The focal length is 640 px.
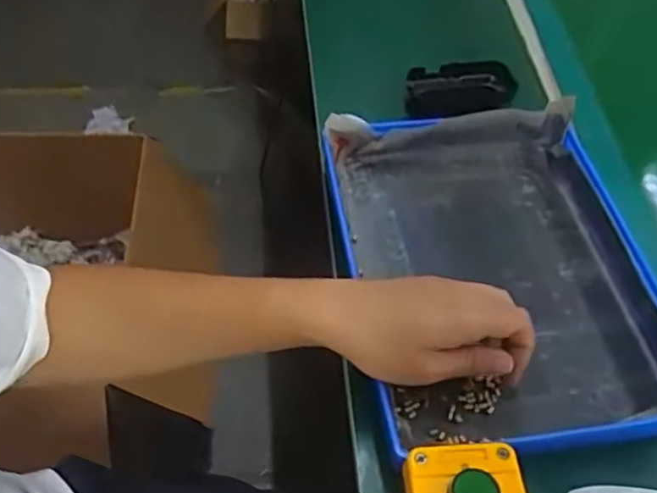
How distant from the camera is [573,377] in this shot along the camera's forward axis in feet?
1.569

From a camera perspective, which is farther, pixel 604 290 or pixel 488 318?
pixel 604 290

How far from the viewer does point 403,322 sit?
0.400 metres

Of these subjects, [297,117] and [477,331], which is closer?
[477,331]

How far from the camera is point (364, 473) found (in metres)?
0.426

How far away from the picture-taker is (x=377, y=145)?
0.608m

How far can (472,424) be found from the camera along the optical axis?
0.447 meters

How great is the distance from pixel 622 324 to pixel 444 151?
0.228m

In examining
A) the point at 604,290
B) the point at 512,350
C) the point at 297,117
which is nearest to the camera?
the point at 512,350

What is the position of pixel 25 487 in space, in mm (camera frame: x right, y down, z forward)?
(-258, 206, 521)

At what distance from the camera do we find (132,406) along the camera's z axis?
0.887 m

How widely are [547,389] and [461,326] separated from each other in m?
0.123

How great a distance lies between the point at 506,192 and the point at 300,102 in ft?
4.037

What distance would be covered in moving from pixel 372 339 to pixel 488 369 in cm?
8.1

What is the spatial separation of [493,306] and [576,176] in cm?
24.6

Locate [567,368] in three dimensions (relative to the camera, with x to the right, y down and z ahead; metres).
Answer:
(0.186, 0.095, 0.484)

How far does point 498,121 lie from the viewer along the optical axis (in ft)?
2.028

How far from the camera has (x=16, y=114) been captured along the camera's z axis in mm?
1751

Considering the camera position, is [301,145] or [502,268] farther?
[301,145]

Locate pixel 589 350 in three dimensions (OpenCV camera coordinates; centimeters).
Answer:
(20.6, 8.3, 49.4)

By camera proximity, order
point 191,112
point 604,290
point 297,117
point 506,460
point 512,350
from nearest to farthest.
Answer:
point 506,460 → point 512,350 → point 604,290 → point 297,117 → point 191,112

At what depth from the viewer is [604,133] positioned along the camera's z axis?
0.754 m

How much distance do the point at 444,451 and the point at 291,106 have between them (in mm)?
1510
